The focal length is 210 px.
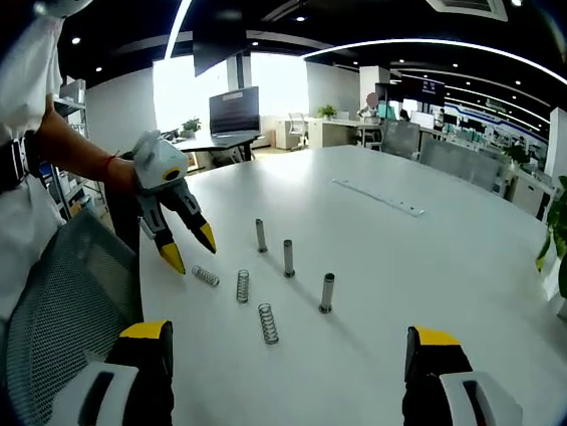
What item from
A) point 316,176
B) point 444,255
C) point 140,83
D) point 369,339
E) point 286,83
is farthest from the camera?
point 286,83

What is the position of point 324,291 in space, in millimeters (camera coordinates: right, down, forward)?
(47, 89, 226)

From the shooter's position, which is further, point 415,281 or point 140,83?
point 140,83

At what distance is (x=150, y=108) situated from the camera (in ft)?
9.760

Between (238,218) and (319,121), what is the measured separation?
3.787m

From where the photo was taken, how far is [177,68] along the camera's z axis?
9.782ft

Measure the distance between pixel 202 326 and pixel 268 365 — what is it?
0.097 metres

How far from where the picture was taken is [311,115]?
486.4 centimetres

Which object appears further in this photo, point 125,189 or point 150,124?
point 150,124

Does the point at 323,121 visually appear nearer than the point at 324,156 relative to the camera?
No

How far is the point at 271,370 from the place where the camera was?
0.173 m

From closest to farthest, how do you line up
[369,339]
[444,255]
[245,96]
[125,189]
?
[369,339], [125,189], [444,255], [245,96]

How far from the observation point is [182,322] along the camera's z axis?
22.4cm

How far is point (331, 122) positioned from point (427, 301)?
154.41 inches

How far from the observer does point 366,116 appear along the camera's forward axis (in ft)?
13.243

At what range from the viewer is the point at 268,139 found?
15.279 feet

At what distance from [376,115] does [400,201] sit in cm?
408.7

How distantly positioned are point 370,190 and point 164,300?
569 mm

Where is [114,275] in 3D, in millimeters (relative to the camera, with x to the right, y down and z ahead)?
(-291, 102, 270)

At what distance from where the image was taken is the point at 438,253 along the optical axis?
313 millimetres

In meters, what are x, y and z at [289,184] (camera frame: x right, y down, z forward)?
(0.018, -0.086, 0.640)

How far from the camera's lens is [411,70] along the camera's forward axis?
4103 mm

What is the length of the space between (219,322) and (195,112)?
13.912 feet
